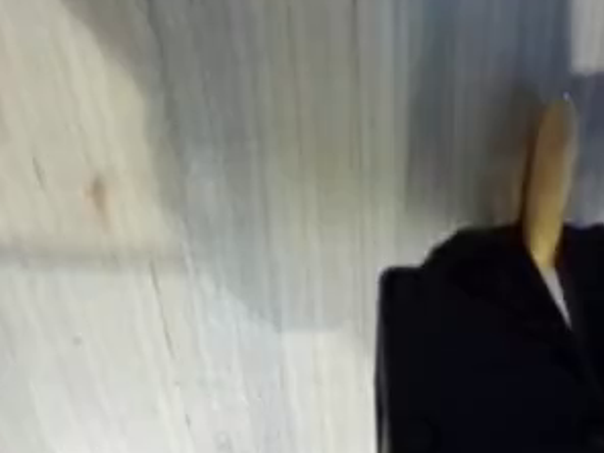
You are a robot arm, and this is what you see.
1. camera to the point at (47, 362) distance pls
Answer in a sentence.
The point at (47, 362) sits about 0.203 meters away.
2. camera to the point at (88, 235) distance pls
Answer in a sentence.
The point at (88, 235) sits about 0.183 meters away.
3. camera to the point at (237, 439) distance pls
Answer in a sentence.
The point at (237, 439) sits about 0.229 meters away.
4. camera to the point at (390, 237) distance pls
Answer in a sentence.
The point at (390, 237) sits about 0.196 meters away.
5. camera to the point at (72, 374) distance pls
Answer in a sentence.
The point at (72, 374) sits about 0.206 meters away.
6. camera to the point at (154, 215) distance pls
Answer in a sentence.
The point at (154, 215) sits about 0.182 meters away.
